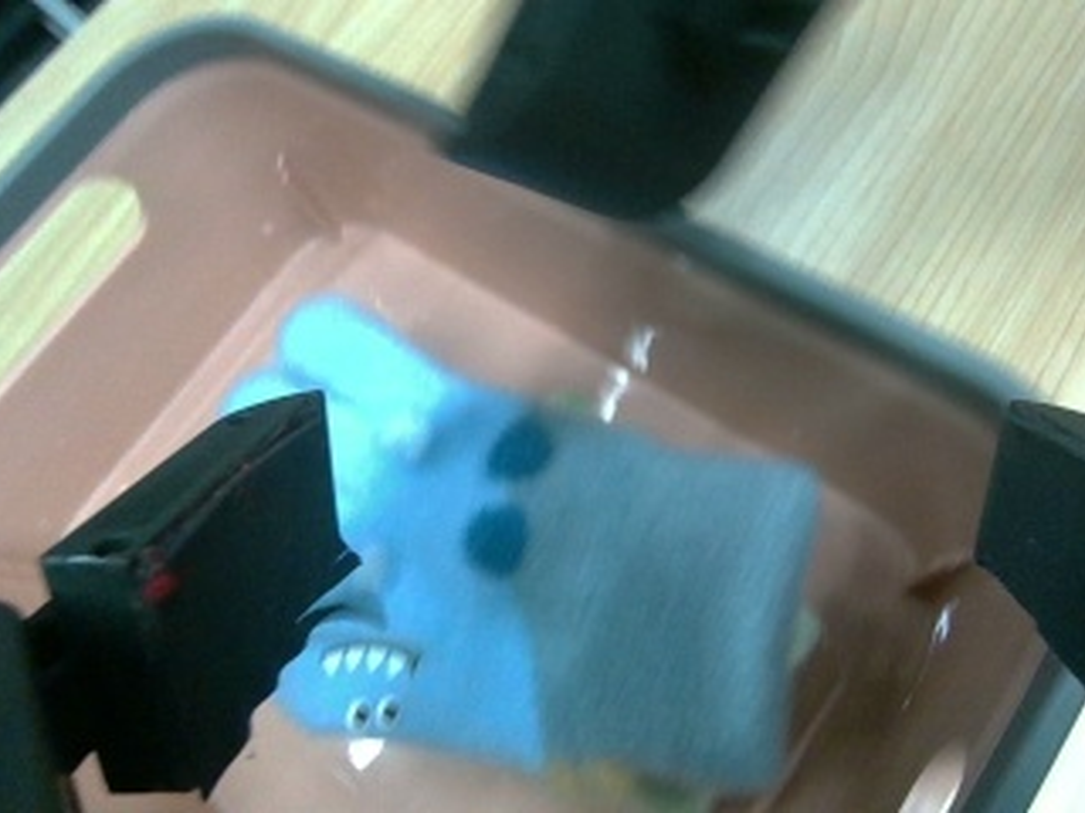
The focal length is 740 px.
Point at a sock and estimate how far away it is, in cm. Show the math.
Location: (550, 587)
Endpoints: (467, 753), (536, 400)
Span in the image = sqrt((536 - 467)**2 + (753 - 400)**2) = 360 px
Physical span ~ 7.1 cm
Distance from the camera = focal length * physical span / span in the image = 740 * 7.1 / 360 = 14.6 cm
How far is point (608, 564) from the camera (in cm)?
13.9
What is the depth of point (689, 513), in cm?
13.6
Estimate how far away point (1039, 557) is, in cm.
8.4
